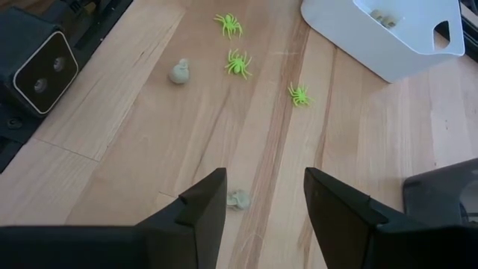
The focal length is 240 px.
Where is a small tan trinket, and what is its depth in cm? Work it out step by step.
Position in the image: (239, 199)
Edge pixels: (238, 190), (238, 209)
Span in the image = 209 - 190 = 19 px
Real span ≈ 1.6 cm
Distance from the camera = focal length × real span / span in the image = 240 × 1.6 / 19 = 20.2 cm
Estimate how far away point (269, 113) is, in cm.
24.7
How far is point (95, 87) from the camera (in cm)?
18.8
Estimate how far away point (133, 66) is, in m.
0.20
